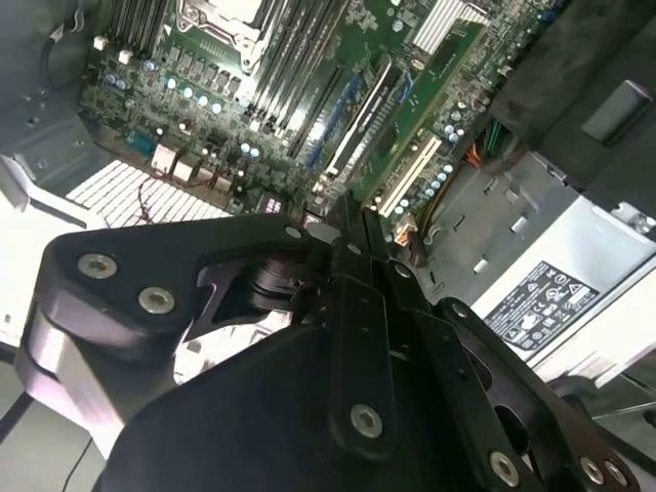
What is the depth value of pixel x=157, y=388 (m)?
That's 0.071 meters.
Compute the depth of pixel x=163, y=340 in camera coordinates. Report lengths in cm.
I'd estimate 7.1 centimeters.
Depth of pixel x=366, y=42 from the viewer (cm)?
Roughly 32.2 centimeters.
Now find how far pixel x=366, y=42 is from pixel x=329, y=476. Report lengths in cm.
Around 32.7 centimeters.
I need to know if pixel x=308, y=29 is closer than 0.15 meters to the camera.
no
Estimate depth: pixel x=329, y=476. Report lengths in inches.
Somewhere near 2.4 inches.
